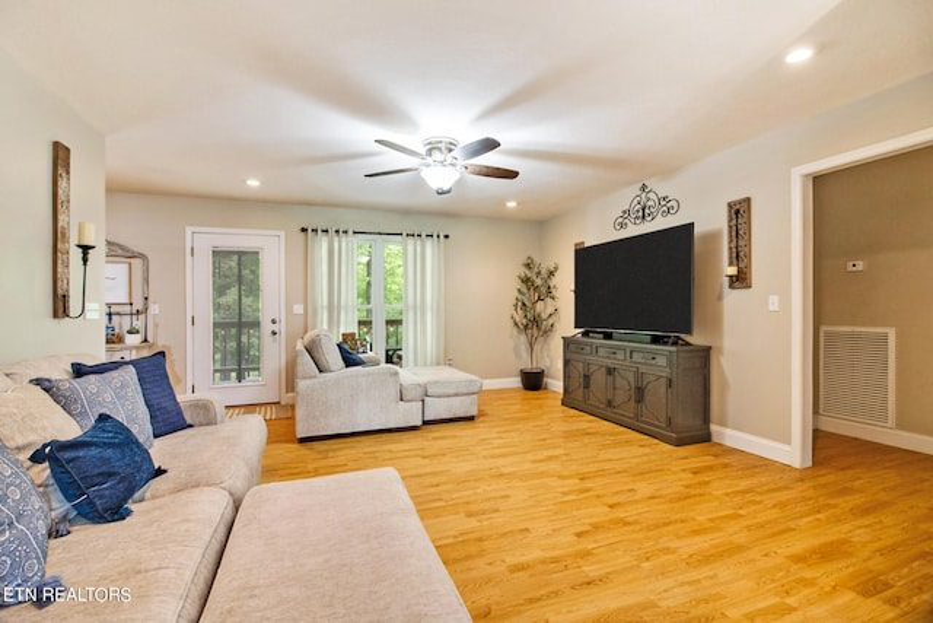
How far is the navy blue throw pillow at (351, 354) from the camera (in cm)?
442.2
